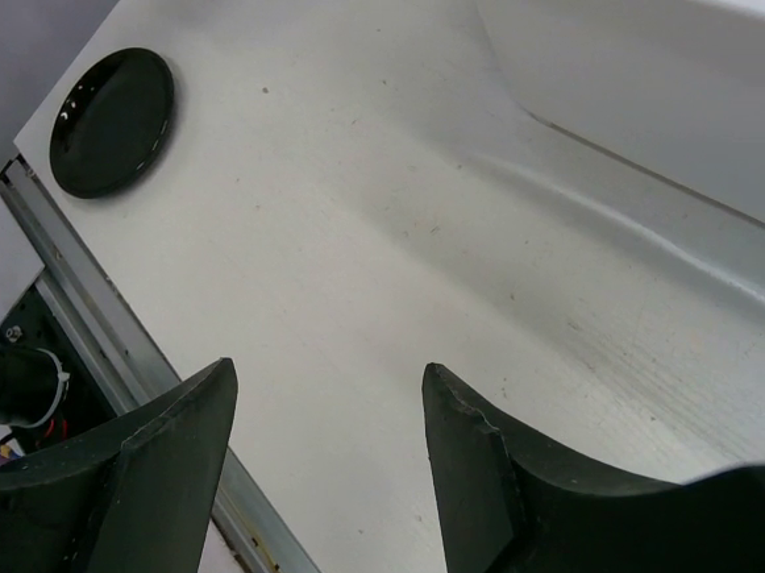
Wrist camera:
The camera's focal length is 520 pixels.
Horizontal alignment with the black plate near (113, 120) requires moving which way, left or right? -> left
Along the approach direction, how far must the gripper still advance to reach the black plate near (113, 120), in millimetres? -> 365
